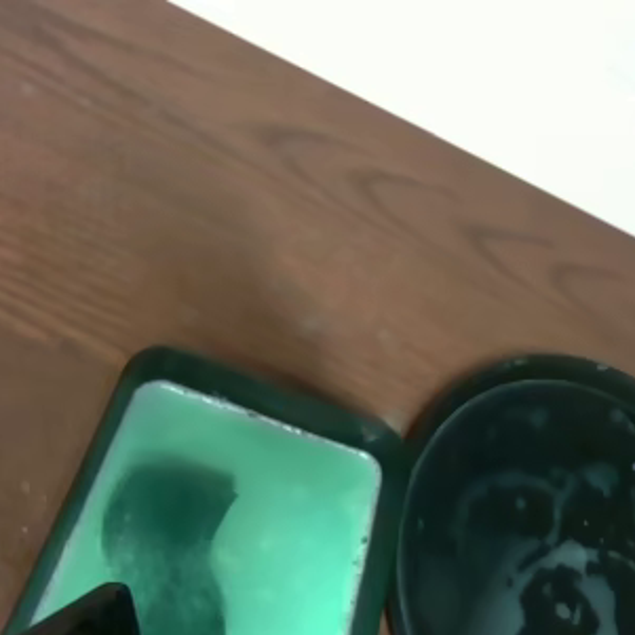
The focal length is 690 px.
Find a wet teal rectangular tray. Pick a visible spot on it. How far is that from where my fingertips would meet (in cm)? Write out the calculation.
Where the fingertips would meet: pixel (398, 622), depth ~ 9.5 cm
Wet teal rectangular tray: pixel (228, 509), depth ~ 42.1 cm
Ahead = object depth - fingertip depth = 42.1 - 9.5 = 32.6 cm
Right of the fingertips ~ -10.8 cm
Down from the fingertips ~ 4.6 cm
Straight-line distance = sqrt(ahead**2 + right**2 + down**2) = sqrt(32.6**2 + (-10.8)**2 + 4.6**2) = 34.6 cm
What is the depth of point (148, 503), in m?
0.404
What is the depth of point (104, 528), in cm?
38.9
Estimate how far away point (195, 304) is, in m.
0.479
